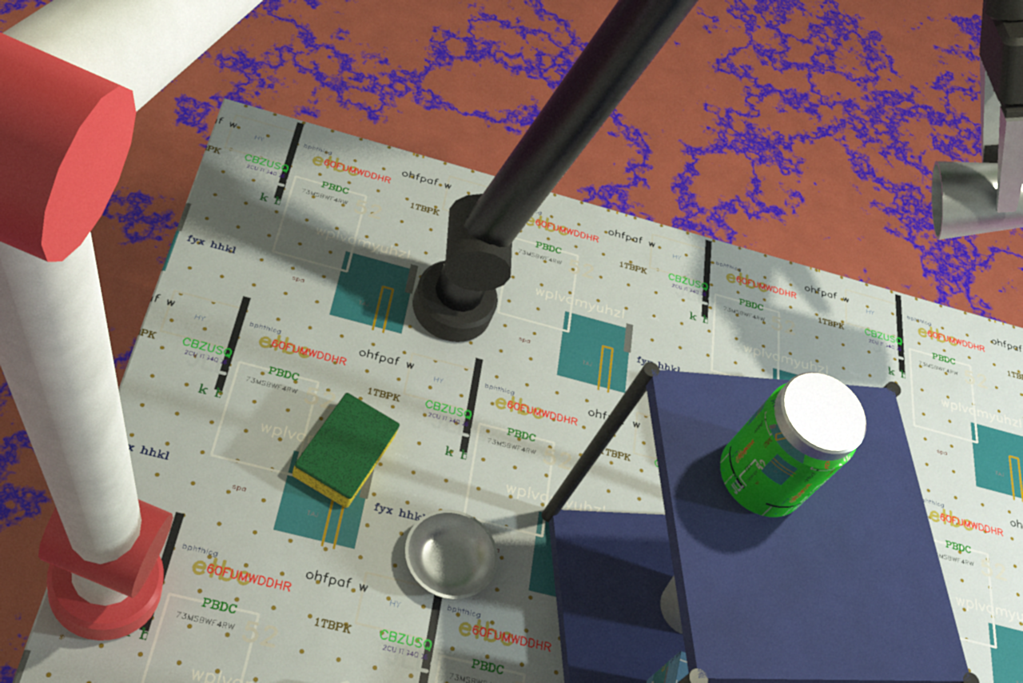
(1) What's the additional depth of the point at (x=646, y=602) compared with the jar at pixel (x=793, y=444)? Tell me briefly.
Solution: 0.32 m, approximately.
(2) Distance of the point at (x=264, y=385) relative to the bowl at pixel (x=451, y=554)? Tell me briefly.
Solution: 0.25 m
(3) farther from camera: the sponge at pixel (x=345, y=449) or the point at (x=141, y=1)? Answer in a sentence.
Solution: The sponge at pixel (x=345, y=449) sits farther back.
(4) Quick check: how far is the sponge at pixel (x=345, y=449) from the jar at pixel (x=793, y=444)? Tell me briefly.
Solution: Roughly 0.48 m in a straight line.
